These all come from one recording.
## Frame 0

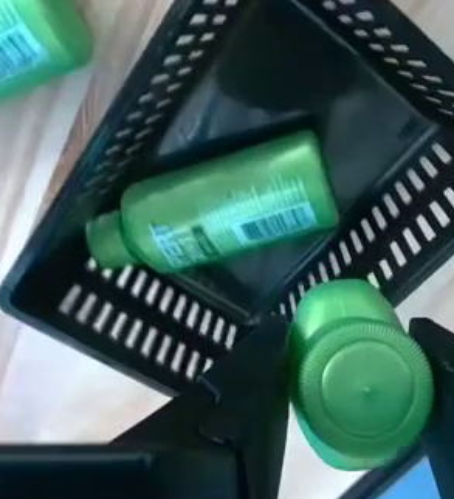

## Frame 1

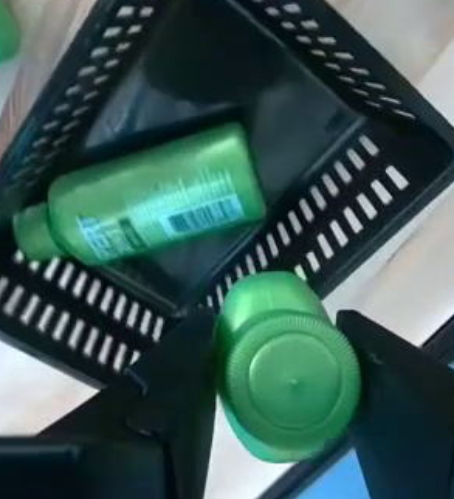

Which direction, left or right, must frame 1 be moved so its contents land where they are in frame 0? right
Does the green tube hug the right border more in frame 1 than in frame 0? no
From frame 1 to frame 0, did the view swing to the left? yes
